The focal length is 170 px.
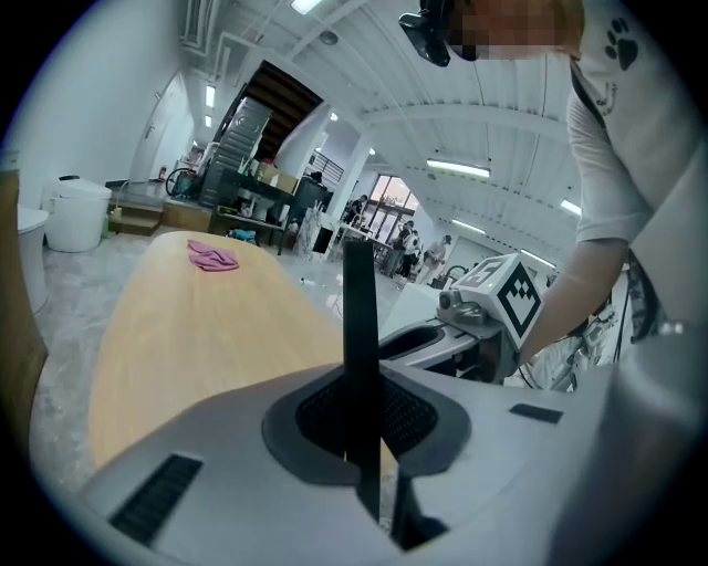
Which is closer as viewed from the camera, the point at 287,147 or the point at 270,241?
the point at 270,241

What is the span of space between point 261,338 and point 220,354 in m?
0.084

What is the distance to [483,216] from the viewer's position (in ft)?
13.164

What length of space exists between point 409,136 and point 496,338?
12.113 ft

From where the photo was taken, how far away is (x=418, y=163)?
127.73 inches

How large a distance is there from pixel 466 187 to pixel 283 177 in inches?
150.09

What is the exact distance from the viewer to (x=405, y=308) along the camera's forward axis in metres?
0.949

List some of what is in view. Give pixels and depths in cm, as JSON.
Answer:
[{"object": "pink cloth", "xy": [212, 257], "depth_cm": 42.9}]

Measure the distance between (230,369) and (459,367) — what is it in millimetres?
296

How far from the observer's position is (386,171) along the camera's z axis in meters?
4.398

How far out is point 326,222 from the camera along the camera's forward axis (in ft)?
8.245

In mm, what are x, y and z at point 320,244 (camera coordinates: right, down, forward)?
(-597, -563, 2623)

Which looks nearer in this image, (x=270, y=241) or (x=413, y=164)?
(x=270, y=241)

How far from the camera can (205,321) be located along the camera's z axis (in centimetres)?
24.7

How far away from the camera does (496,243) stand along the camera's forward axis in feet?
14.054

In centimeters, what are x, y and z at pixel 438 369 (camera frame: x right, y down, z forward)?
(6.7, 7.5, 12.1)

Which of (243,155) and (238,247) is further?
(243,155)

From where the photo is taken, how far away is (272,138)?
2.691m
